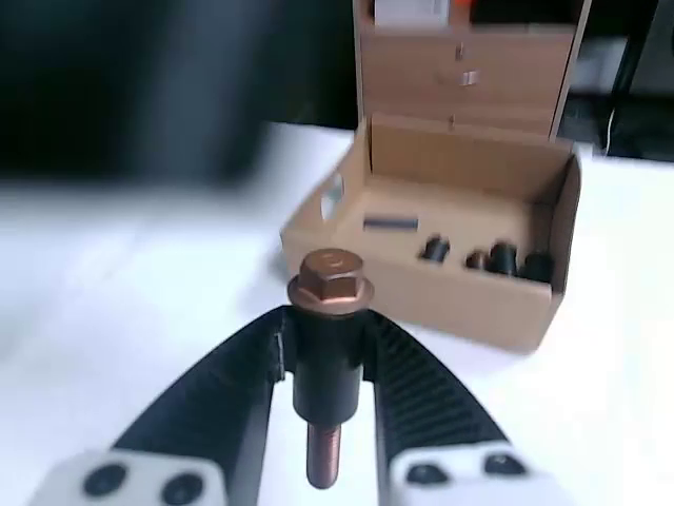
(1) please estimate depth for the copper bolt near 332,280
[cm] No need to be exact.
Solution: 12 cm
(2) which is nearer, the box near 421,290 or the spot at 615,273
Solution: the box near 421,290
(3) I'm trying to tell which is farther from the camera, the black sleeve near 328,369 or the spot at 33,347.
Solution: the spot at 33,347
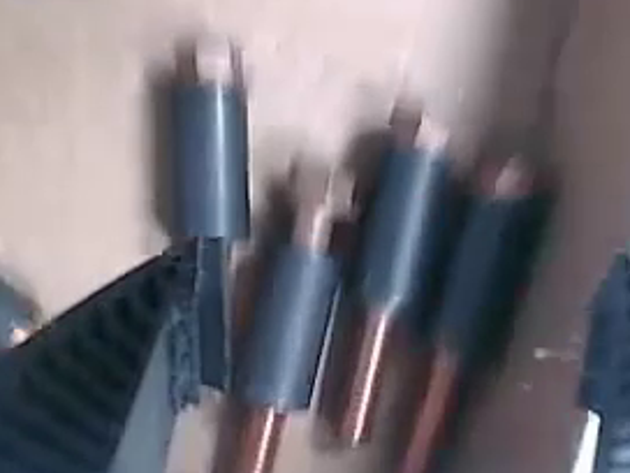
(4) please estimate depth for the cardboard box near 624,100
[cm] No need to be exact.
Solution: 21 cm
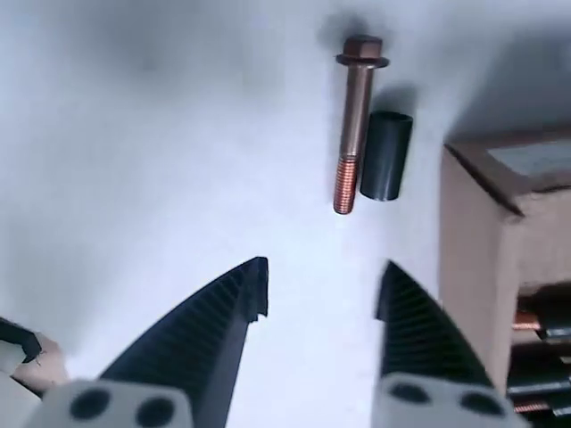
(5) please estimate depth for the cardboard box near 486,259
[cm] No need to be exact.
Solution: 14 cm
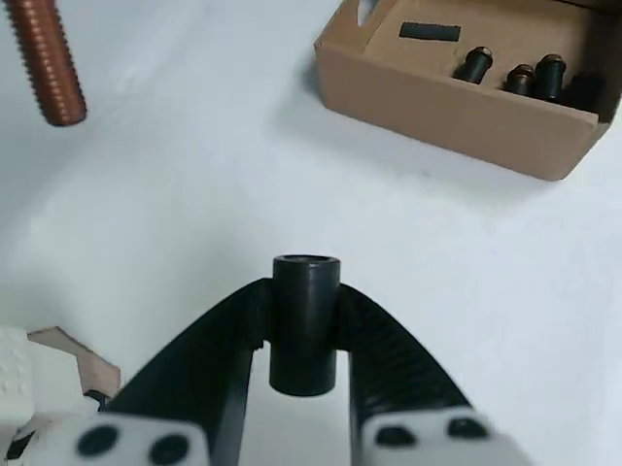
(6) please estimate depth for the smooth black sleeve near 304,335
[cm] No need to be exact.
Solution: 13 cm
